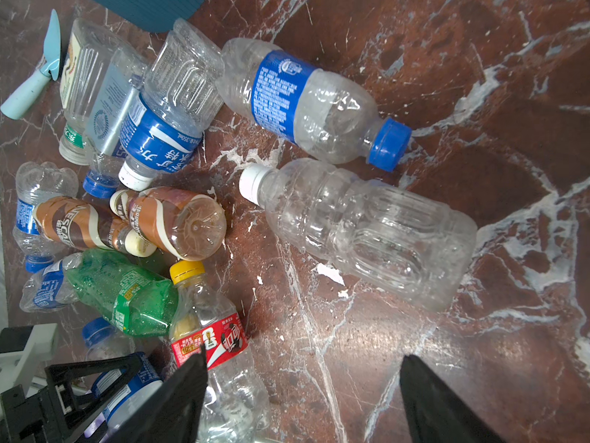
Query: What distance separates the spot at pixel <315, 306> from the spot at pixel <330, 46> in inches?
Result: about 8.4 in
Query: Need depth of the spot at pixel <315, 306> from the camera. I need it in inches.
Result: about 8.8 in
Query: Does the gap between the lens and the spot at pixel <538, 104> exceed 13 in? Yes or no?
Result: no
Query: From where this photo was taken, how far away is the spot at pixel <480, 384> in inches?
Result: about 6.7 in
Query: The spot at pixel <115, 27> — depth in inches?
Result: about 13.7 in
